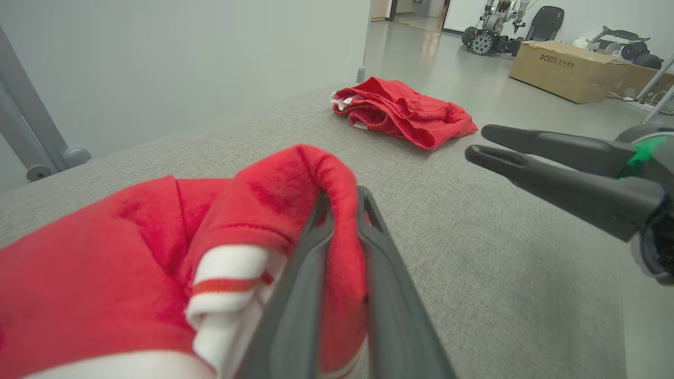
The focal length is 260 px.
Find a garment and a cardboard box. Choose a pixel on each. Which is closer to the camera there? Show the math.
Garment: at (385, 107), depth ≈ 30.3 cm
Cardboard box: at (572, 71), depth ≈ 192.0 cm
Compare the depths: 30.3 < 192.0
Closer to the camera: garment
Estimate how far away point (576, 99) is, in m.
1.95
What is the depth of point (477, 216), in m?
0.24
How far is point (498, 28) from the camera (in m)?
3.09
